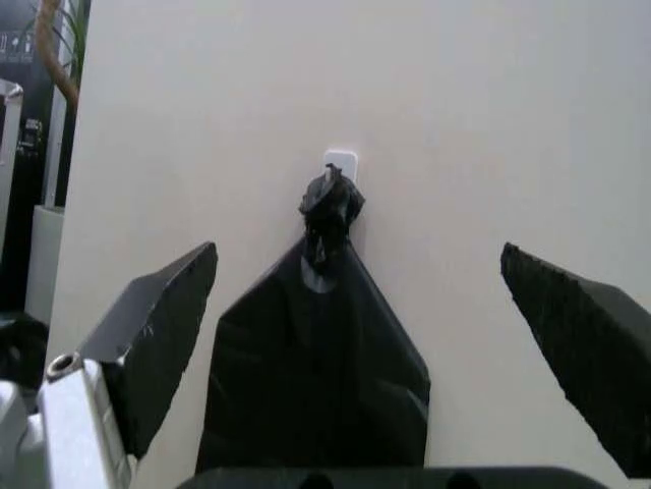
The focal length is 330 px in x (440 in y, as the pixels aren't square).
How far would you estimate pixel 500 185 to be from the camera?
37.8cm

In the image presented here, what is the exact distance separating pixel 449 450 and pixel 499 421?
61 millimetres

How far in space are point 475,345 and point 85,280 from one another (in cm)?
69.5

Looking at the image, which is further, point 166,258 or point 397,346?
point 166,258

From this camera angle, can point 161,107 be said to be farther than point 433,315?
Yes

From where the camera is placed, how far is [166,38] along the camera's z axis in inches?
23.56

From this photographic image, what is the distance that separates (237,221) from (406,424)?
323 mm

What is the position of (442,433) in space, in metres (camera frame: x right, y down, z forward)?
(0.141, 0.164, 0.383)

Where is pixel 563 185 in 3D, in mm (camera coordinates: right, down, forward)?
(260, -48, 354)

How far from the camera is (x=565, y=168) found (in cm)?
35.4

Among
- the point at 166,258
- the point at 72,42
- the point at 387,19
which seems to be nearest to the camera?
the point at 387,19

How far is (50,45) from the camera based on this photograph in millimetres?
1006

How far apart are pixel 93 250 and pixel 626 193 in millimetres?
820

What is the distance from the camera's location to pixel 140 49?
0.623m

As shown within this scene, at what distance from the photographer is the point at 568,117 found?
1.166ft

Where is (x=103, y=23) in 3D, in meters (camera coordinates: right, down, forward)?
(-0.443, -0.337, 0.667)

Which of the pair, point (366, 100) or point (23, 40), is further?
point (23, 40)

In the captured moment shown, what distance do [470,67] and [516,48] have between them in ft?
0.163

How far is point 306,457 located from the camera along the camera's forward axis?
0.426m

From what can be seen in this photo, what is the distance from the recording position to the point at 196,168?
556mm

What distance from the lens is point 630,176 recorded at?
1.089 ft

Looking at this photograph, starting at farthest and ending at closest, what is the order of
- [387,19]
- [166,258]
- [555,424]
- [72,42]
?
[72,42], [166,258], [387,19], [555,424]

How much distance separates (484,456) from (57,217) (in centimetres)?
113.6
